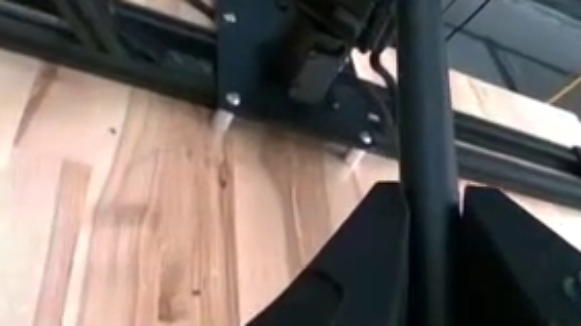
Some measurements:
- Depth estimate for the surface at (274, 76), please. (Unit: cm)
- ~50 cm.
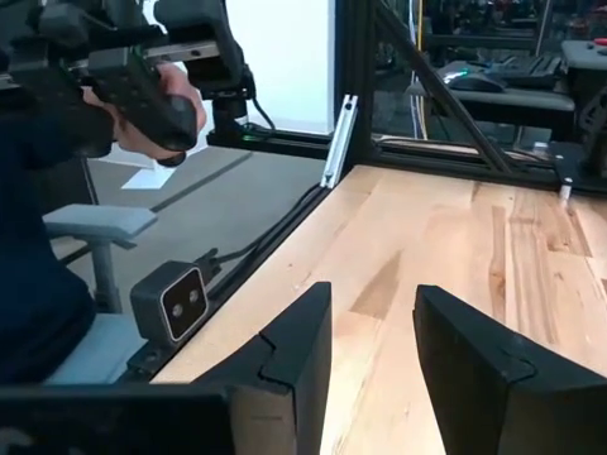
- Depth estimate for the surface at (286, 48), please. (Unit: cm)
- ~69 cm.
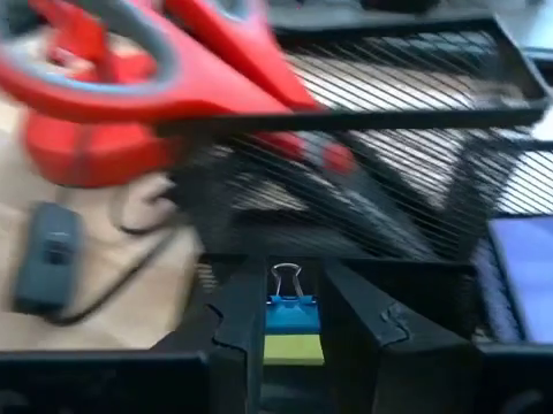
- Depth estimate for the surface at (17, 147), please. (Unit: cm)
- ~29 cm.
